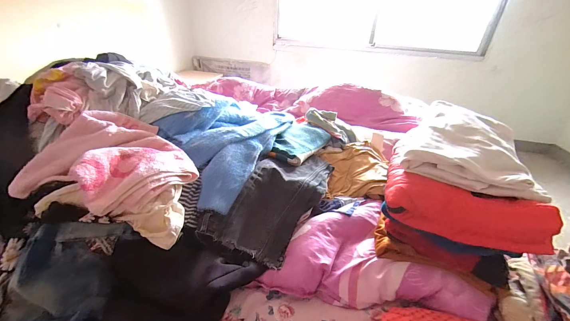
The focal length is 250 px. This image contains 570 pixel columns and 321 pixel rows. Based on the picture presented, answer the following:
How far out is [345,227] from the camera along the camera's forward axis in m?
0.59

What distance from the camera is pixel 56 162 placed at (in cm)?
50.8

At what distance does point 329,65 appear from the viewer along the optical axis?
8.784ft

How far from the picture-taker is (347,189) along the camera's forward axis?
76.3cm

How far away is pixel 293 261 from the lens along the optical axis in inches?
20.68

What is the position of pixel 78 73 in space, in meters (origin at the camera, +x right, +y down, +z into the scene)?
(-0.460, -0.194, 0.565)

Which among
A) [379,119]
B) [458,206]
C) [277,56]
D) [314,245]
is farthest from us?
[277,56]

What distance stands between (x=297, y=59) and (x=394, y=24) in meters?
0.96

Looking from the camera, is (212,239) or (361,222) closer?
(212,239)

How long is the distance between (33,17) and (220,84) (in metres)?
1.05

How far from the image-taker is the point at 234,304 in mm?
501

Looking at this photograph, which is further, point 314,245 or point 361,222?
point 361,222

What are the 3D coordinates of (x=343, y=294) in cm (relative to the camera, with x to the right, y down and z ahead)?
(11.5, 26.2, 49.6)

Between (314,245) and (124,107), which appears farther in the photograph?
(124,107)

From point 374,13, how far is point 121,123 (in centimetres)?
245.6

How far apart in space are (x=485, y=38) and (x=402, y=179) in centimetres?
246.7

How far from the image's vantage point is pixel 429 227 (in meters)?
0.43

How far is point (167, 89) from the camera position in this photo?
2.334ft

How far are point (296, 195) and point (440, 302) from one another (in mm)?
351

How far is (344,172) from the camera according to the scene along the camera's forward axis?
2.662ft

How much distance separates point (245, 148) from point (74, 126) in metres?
0.36

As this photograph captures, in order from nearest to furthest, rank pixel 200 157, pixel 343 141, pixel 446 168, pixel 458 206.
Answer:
1. pixel 458 206
2. pixel 446 168
3. pixel 200 157
4. pixel 343 141

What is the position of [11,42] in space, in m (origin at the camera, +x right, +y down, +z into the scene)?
(-1.325, -0.573, 1.226)
